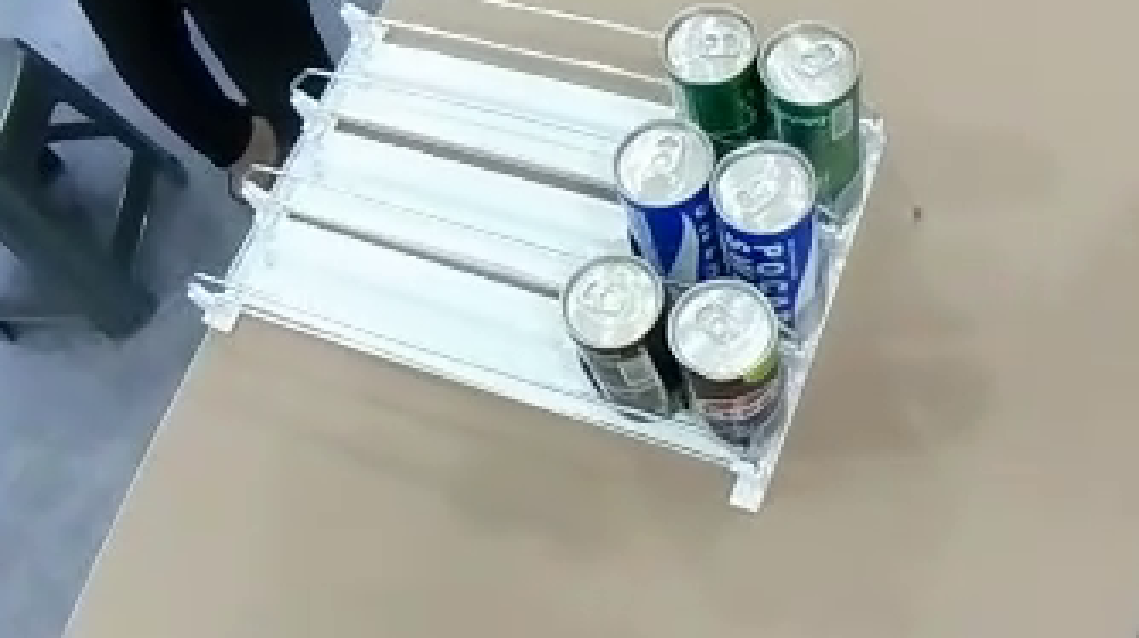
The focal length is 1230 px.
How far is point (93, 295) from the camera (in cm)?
175.4
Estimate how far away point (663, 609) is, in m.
0.66
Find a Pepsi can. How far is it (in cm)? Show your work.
Pixel: (663, 165)
Opposite edges: (624, 208), (709, 201)
Apparent size = √((709 - 624)² + (208 - 201)²) = 85 px
True size ≈ 4.2 cm
Distance = focal length × true size / apparent size = 1230 × 4.2 / 85 = 60.8 cm
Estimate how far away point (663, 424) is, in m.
0.68
